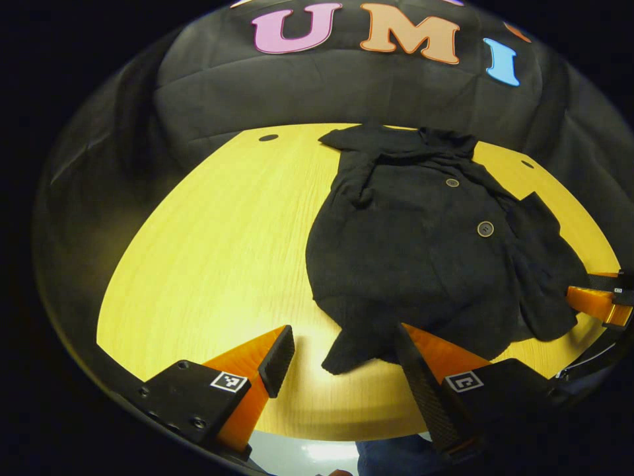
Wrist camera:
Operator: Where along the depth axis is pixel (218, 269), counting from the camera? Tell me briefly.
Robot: It's about 19.7 cm away.
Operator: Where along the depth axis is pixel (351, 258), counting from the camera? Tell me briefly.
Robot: It's about 18.6 cm away.
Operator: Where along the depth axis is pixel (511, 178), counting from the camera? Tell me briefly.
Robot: It's about 29.3 cm away.
